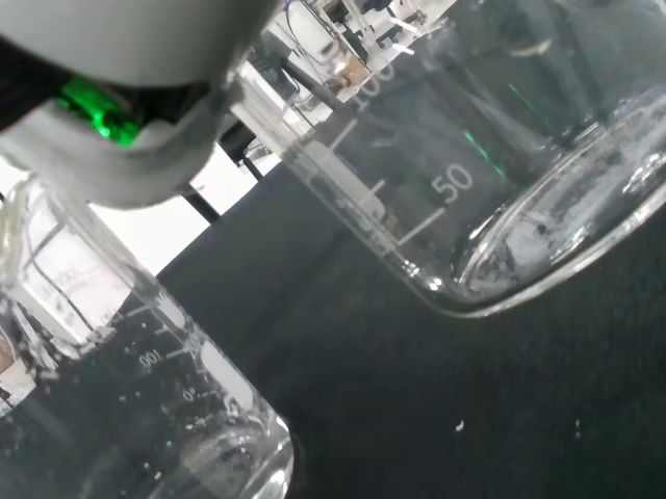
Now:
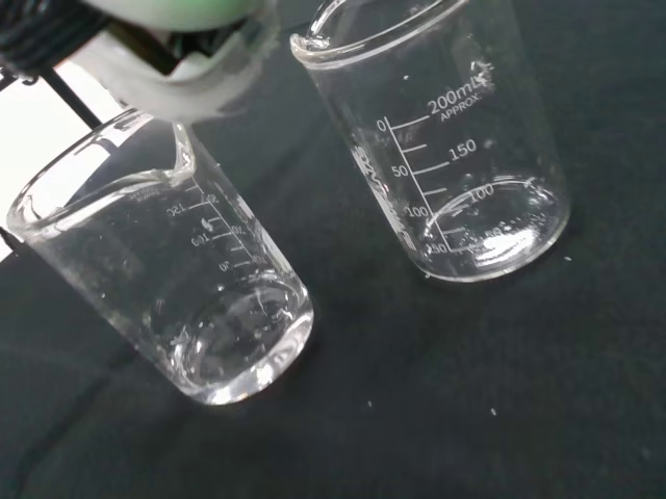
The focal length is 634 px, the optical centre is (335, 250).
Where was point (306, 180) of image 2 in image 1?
[346, 269]
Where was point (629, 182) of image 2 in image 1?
out of view
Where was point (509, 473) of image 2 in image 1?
out of view
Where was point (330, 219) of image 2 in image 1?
[357, 321]
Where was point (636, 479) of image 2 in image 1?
out of view
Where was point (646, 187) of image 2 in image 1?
out of view
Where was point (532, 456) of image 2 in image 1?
out of view
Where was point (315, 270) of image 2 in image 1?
[321, 396]
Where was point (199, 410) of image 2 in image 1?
out of view
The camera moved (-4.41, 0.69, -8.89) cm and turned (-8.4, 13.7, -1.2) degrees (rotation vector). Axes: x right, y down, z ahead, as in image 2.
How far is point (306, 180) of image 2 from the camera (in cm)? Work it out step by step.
Match in image 1: (346, 269)
Lens distortion: small
With the camera's turn undone = (346, 269) rotated by (8.4, -13.7, 1.2) degrees = (192, 173)
Disparity in x = 192 - 306 = -114 px
Pixels from centre = 192 - 335 = -143 px
Depth = (focal length × move right - pixels from centre × move ahead) / disparity = (634 × (-4.41) - (-143) × (-8.89)) / (-114) = (-2795.94 - 1271.27) / (-114) = -4067.21 / (-114) = 35.7 cm
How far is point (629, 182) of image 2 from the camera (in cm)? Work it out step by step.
Match in image 1: out of view, so can't triangulate
Depth ≈ 23.7 cm
